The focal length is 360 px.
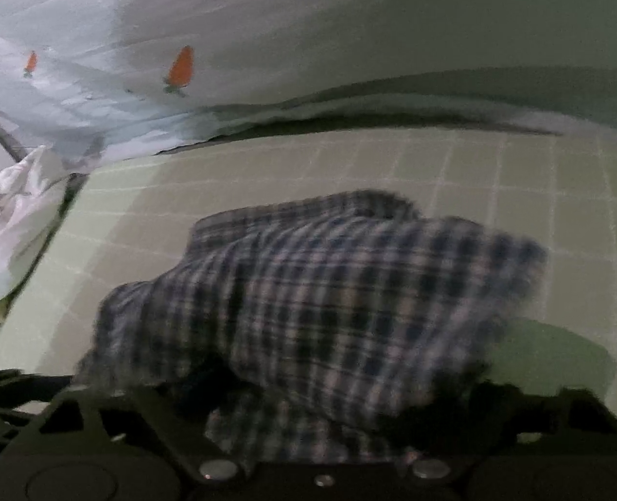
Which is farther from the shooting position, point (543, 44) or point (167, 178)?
point (167, 178)

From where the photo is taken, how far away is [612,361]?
10.3cm

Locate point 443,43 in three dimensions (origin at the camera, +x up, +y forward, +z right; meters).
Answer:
(0.134, 0.195, 0.083)

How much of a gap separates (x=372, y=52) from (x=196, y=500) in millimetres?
256

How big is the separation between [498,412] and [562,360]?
79mm

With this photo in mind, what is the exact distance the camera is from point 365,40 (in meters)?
0.22

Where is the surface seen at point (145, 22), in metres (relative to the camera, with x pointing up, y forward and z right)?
(0.218, 0.270, -0.156)

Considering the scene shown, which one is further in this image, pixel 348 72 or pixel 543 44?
pixel 348 72

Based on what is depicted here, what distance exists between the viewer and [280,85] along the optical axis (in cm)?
27.9

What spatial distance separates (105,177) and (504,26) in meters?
0.59

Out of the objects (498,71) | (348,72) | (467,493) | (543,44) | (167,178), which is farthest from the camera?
(167,178)

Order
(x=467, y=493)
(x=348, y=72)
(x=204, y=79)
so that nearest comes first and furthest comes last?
(x=467, y=493)
(x=348, y=72)
(x=204, y=79)

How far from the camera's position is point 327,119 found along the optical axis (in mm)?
313

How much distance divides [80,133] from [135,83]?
0.33m

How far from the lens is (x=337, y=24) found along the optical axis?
212 mm

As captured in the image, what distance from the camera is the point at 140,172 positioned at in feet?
1.52

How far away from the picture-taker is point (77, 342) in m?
0.27

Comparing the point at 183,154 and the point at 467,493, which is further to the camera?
the point at 183,154

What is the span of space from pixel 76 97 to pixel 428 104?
0.54 m

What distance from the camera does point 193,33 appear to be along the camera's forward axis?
263mm

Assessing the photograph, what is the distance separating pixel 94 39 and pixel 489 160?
421 mm

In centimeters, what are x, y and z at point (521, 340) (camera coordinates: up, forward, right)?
(-3.6, 13.0, 8.9)

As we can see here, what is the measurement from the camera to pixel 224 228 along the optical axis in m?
0.20
